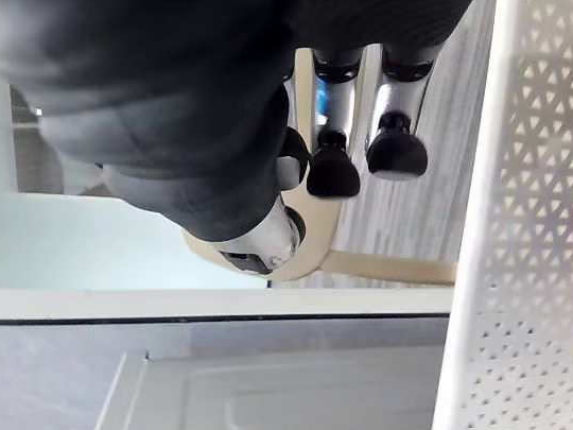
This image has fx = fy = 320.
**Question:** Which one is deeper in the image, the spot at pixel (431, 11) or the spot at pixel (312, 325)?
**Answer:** the spot at pixel (312, 325)

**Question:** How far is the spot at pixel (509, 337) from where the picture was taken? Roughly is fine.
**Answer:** 197 millimetres

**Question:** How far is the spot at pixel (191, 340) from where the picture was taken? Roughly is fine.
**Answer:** 482 millimetres

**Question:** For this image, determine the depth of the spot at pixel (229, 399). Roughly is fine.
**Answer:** 377 millimetres

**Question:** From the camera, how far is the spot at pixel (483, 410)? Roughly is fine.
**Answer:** 195 millimetres

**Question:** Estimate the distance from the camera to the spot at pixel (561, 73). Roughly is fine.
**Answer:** 189 millimetres

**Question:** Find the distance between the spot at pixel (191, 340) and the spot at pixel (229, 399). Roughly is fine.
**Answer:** 132 millimetres

